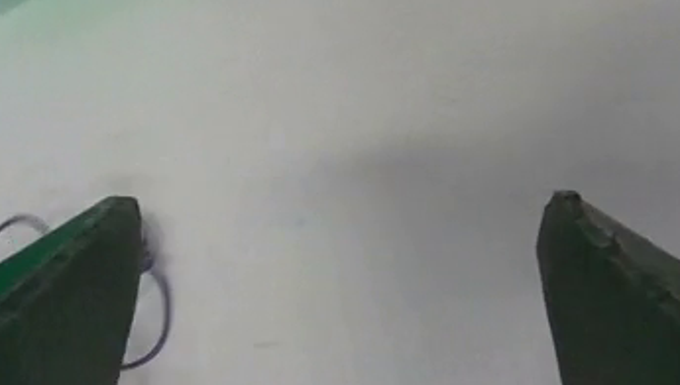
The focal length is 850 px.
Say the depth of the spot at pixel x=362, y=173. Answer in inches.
The depth is 9.2in.
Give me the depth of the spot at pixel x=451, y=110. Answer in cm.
It's 21.9cm away.
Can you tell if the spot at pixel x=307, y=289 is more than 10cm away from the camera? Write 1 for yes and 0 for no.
1
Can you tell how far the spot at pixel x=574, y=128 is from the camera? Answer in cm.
Roughly 20.3cm.
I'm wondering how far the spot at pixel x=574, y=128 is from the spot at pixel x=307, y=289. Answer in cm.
Somewhere around 8.9cm.
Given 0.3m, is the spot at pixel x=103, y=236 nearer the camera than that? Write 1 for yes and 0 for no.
1
